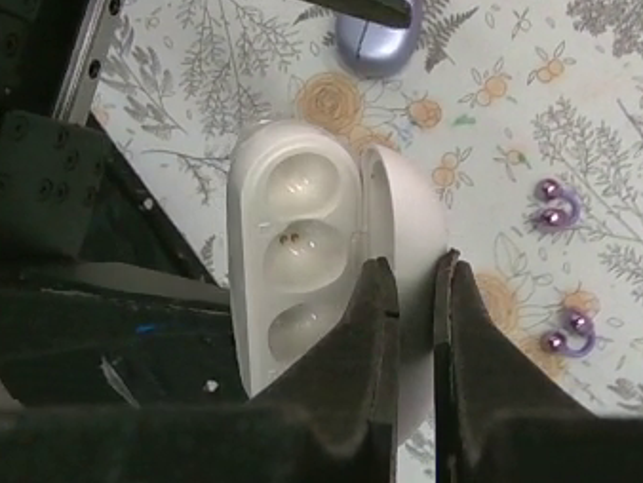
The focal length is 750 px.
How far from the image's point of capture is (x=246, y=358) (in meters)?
0.161

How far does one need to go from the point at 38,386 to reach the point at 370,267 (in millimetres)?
373

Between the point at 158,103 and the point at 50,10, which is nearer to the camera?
the point at 50,10

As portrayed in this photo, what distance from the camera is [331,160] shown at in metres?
0.145

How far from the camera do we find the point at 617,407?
0.398 m

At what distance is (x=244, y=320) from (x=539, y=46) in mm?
326

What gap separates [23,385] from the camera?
18.24 inches

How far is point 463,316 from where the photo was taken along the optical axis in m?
0.108

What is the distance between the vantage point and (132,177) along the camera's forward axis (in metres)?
0.464

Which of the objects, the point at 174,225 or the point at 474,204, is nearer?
the point at 474,204

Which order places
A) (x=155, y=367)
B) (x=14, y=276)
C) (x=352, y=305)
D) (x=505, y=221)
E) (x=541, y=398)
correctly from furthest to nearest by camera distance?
(x=155, y=367), (x=505, y=221), (x=14, y=276), (x=352, y=305), (x=541, y=398)

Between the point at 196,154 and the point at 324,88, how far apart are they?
0.085 meters

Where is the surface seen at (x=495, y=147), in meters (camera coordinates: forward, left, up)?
(0.420, -0.100, 0.054)

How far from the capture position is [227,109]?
45.2 cm

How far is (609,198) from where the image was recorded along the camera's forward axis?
1.330 feet

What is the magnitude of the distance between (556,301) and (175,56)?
268 millimetres

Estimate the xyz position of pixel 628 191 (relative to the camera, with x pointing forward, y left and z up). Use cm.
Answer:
(40.4, -17.3, 2.8)

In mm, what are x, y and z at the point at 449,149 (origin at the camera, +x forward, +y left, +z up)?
(425, -74, 53)

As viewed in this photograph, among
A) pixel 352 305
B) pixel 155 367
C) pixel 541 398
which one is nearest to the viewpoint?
pixel 541 398

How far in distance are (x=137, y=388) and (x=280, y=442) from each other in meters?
0.432

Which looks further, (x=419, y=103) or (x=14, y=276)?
(x=419, y=103)

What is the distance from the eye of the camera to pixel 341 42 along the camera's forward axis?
0.419m
